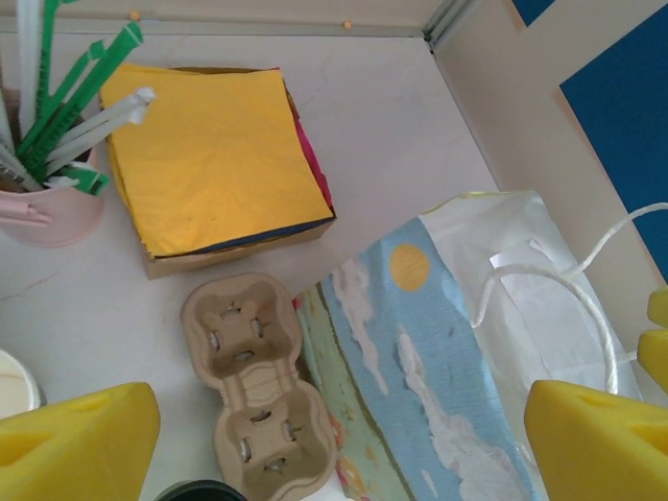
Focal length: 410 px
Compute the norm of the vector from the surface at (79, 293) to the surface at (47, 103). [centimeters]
17.2

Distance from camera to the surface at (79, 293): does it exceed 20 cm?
Yep

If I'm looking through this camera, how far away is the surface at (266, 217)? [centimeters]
43.3

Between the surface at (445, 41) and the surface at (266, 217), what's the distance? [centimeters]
57.7

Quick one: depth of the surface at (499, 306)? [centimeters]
34.2

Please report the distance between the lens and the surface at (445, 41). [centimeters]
77.9

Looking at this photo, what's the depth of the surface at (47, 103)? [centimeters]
31.3

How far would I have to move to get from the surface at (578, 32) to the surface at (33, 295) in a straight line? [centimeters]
76.3

